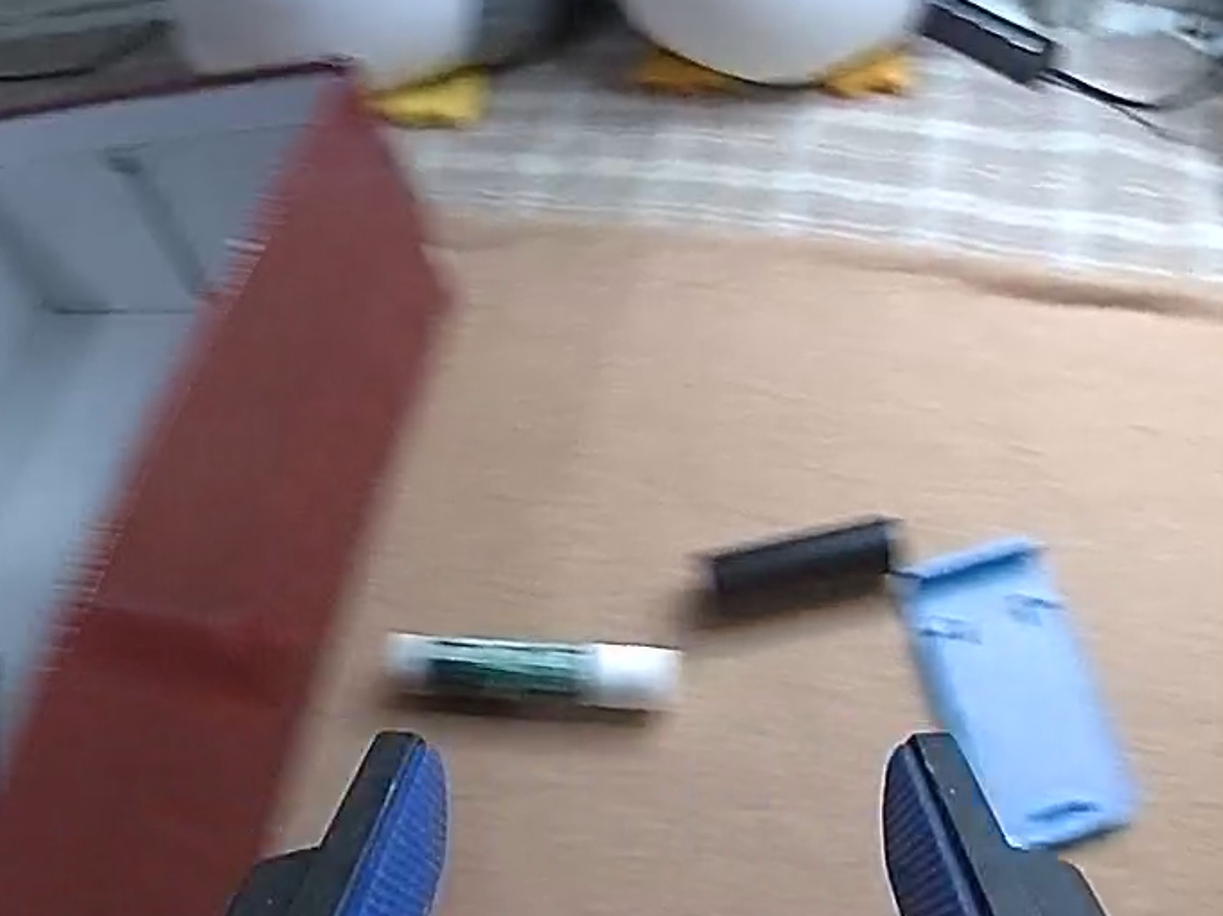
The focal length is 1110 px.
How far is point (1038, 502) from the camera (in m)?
0.29
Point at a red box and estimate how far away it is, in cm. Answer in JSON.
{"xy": [227, 467], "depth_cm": 24.3}
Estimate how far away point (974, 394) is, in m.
0.32
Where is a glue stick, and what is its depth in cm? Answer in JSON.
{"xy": [532, 674], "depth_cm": 27.0}
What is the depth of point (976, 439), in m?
0.31
